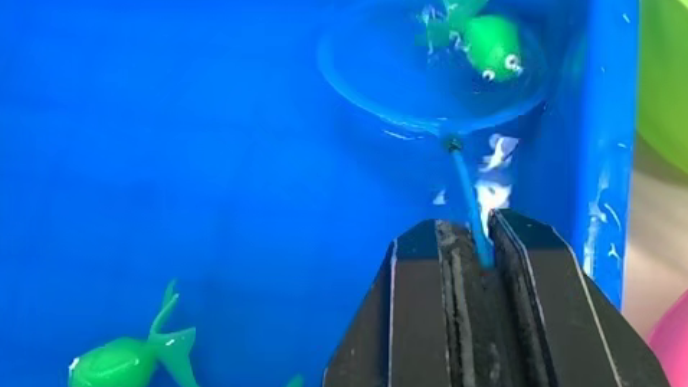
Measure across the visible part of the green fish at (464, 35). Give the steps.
Real span ≈ 2.8 cm
Opposite edges: (431, 48), (509, 20)
Apparent span = √((509 − 431)² + (48 − 20)²) = 83 px
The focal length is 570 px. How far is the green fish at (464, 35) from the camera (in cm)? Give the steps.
Distance = focal length × real span ÷ apparent span = 570 × 2.8 ÷ 83 = 19.2 cm
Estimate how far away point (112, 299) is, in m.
0.174
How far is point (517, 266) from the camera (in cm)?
7.3
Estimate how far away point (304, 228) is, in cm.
17.9
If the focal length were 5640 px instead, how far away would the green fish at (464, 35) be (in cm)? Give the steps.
Distance = focal length × real span ÷ apparent span = 5640 × 2.8 ÷ 83 = 190.3 cm
